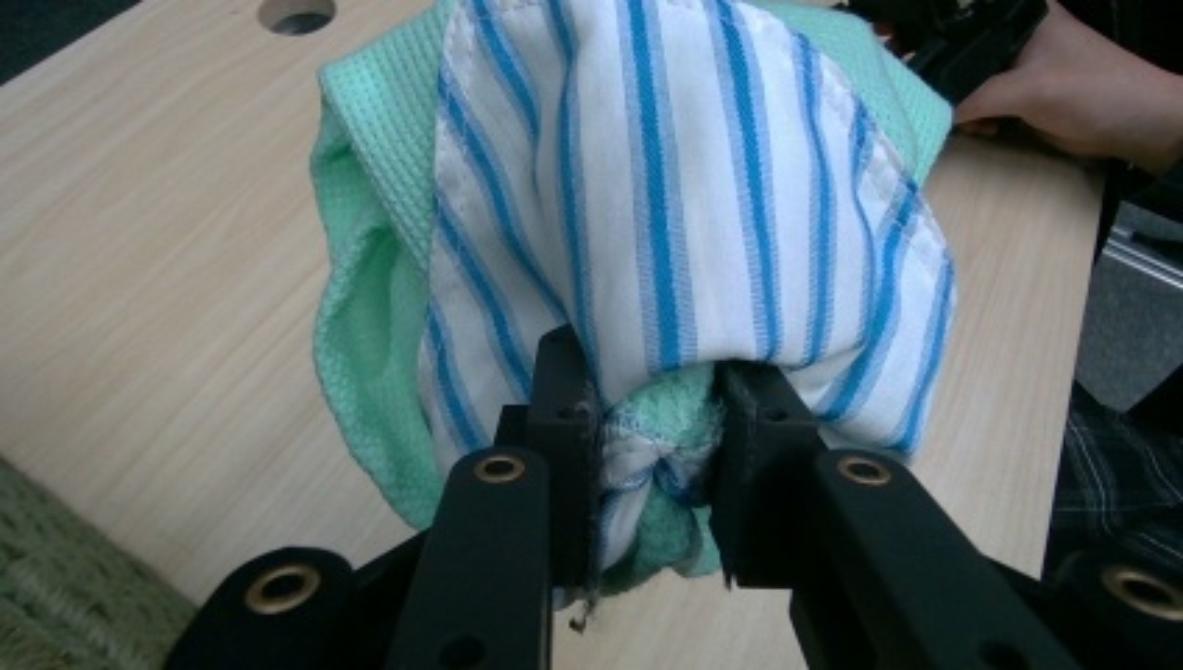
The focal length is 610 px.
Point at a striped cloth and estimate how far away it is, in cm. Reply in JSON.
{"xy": [684, 213], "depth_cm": 8.3}
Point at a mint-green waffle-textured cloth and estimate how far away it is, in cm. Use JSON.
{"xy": [375, 143], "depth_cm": 11.0}
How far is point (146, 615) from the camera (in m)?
0.20
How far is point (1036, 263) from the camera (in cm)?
35.3
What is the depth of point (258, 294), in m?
0.30
